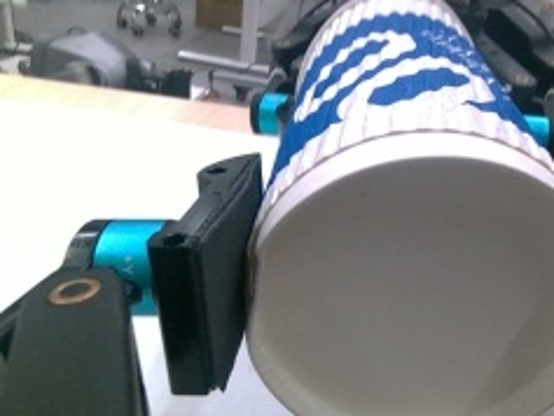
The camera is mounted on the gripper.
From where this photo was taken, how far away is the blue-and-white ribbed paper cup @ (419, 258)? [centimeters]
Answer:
7.6 centimeters.
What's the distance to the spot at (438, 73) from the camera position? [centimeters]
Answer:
9.3 centimeters.
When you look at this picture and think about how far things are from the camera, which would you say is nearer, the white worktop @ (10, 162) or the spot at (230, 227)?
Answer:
The spot at (230, 227).
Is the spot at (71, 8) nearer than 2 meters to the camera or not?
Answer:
No.
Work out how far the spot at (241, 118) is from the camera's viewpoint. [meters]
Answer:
0.545 meters.
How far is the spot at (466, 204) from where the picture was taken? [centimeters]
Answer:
7.0 centimeters.
